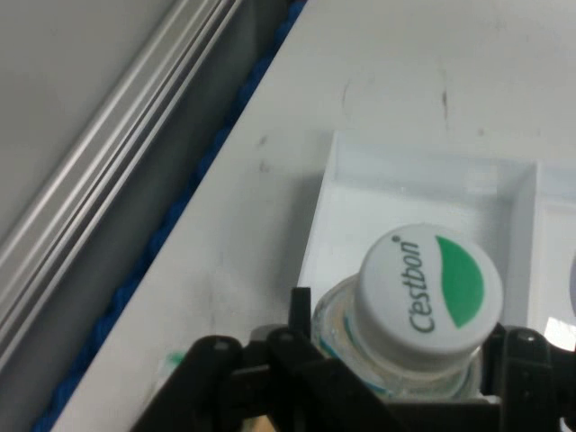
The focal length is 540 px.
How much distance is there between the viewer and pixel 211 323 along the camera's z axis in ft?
1.79

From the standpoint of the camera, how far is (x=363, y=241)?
571 mm

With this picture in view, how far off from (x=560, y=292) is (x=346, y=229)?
215mm

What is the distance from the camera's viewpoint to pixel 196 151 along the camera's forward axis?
941 mm

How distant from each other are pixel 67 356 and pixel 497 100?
63.7 cm

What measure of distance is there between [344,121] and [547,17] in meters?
0.30

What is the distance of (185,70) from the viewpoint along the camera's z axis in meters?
0.78

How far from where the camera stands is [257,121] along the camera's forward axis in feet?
2.15

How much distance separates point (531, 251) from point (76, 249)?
50.8 cm

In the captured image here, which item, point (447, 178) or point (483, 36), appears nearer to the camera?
point (447, 178)

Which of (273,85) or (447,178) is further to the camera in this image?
(273,85)

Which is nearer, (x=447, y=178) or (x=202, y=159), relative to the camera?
(x=447, y=178)

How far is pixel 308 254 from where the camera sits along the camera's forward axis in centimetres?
54.9

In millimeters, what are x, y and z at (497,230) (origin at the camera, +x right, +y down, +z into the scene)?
(215, 16, 566)

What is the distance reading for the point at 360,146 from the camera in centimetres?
57.5

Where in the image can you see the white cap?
(429,289)

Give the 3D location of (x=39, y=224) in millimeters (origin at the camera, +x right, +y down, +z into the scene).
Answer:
(-290, 11, 638)

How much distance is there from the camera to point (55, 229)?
0.64 meters
